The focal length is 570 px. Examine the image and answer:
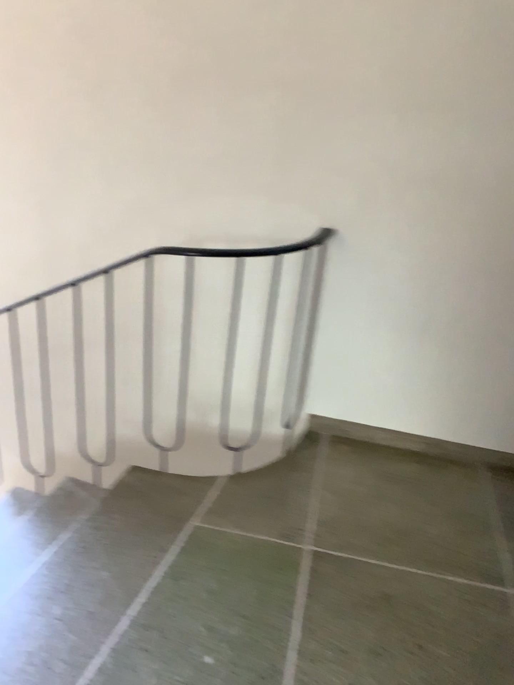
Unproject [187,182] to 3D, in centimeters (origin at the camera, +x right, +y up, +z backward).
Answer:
(-27, 60, -225)

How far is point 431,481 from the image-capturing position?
7.58ft

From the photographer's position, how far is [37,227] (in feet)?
8.09

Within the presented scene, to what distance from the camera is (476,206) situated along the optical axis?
80.7 inches

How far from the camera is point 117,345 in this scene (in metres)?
2.60

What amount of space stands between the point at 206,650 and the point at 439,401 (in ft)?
4.48

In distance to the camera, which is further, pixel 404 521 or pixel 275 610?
pixel 404 521

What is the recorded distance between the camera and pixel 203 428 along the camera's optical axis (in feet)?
8.93

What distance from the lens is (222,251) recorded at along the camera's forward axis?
6.50ft

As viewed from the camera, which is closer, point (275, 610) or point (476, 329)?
point (275, 610)

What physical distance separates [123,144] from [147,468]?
133cm

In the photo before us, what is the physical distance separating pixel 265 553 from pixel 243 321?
3.12ft

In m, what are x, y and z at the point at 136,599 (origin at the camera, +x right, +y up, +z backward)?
(-0.36, -0.79, -1.71)

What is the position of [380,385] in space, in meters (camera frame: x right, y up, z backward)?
(0.53, -0.21, -2.44)

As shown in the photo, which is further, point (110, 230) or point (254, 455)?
point (254, 455)

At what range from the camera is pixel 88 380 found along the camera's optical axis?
2725 mm

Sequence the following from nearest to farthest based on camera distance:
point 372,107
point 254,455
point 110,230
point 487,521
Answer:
point 372,107
point 487,521
point 110,230
point 254,455

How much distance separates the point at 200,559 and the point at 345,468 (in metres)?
0.75

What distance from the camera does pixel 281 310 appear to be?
2385 mm

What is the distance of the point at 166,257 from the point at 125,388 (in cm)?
81

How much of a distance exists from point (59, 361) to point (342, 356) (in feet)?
4.40

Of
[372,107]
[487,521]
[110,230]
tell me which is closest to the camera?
[372,107]

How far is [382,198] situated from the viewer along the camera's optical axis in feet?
6.95
